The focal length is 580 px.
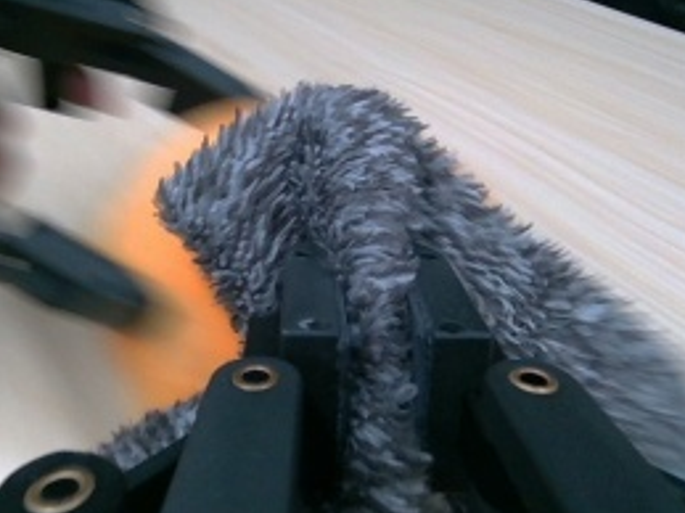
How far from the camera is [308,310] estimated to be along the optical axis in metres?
0.08

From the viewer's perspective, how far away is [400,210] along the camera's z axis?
0.337 ft

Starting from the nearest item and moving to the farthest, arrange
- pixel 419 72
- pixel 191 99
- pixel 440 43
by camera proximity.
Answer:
pixel 191 99, pixel 419 72, pixel 440 43

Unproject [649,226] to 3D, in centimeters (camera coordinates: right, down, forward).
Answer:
(15.6, -1.6, 30.4)

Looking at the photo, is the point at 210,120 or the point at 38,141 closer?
the point at 210,120

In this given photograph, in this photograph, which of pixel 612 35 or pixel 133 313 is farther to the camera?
pixel 612 35

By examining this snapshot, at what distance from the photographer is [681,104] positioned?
15.51 inches

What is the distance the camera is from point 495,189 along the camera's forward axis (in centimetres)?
31.9

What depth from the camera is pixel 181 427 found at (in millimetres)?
86

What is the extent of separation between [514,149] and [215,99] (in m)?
0.23

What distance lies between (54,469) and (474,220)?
0.314 ft

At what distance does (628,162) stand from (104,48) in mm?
297

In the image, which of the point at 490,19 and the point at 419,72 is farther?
the point at 490,19

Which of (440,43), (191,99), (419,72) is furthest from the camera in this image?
(440,43)

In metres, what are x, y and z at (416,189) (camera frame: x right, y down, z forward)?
(0.015, -0.014, 0.116)

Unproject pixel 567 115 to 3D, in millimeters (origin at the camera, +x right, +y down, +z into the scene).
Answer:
(144, -91, 378)

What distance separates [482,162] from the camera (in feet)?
1.10

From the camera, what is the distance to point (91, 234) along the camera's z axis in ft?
0.93

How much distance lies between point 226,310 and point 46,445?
136 mm

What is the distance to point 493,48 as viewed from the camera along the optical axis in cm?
44.4

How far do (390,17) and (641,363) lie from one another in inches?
17.20

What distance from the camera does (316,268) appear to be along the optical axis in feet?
0.30

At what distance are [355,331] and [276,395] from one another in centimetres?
2.4
